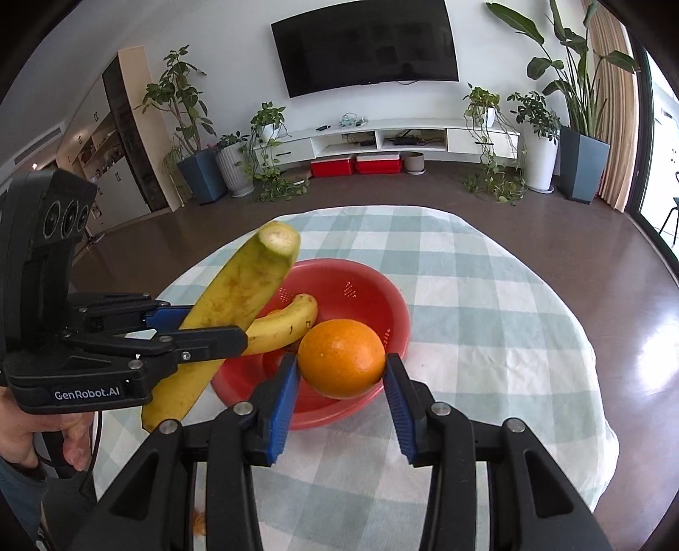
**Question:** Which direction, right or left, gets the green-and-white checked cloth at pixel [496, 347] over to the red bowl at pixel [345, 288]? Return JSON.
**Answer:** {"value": "left"}

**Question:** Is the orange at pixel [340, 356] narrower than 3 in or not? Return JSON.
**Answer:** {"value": true}

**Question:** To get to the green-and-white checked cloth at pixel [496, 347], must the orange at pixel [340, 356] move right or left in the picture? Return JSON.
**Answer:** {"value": "right"}

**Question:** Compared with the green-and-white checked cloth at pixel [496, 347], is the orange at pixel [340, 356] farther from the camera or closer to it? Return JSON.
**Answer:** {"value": "closer"}

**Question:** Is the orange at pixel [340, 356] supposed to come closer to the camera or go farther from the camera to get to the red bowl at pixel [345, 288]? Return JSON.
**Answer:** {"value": "farther"}

